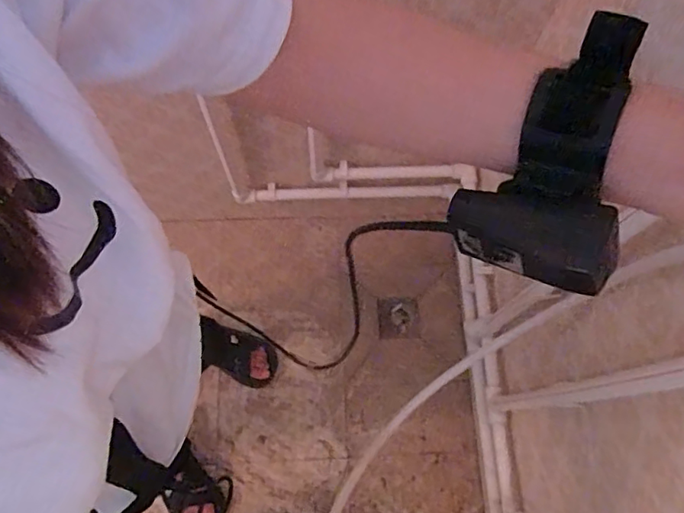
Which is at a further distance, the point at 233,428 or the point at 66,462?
the point at 233,428

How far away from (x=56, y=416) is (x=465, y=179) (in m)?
1.001

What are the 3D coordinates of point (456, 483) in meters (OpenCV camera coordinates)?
(0.270, 0.533, 1.280)

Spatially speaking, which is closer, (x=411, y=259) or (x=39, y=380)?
(x=39, y=380)

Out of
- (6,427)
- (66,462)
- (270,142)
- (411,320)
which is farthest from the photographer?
(411,320)

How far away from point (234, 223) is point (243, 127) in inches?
18.82

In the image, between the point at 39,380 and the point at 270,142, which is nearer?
the point at 39,380

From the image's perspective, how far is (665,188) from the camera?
217 millimetres

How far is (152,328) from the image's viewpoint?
0.314m

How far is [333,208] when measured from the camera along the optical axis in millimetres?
1485

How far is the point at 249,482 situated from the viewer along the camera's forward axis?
130.8 cm

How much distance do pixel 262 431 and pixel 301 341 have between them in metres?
0.237

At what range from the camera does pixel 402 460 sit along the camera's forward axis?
131.3 centimetres

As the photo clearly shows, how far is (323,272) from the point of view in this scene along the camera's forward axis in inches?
57.63

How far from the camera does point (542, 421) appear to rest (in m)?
0.864

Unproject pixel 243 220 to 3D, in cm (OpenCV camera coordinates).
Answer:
(-26.8, -9.9, 148.8)

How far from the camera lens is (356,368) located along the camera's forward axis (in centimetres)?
137.1

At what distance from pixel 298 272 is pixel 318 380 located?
29.0 centimetres

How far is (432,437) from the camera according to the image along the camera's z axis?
1.318 m

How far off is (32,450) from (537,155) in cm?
26.1

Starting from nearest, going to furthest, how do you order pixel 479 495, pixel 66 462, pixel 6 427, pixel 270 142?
pixel 6 427, pixel 66 462, pixel 270 142, pixel 479 495

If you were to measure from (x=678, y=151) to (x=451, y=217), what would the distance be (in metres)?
0.091

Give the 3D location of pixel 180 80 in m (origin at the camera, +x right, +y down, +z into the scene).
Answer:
(-0.073, -0.080, 0.247)
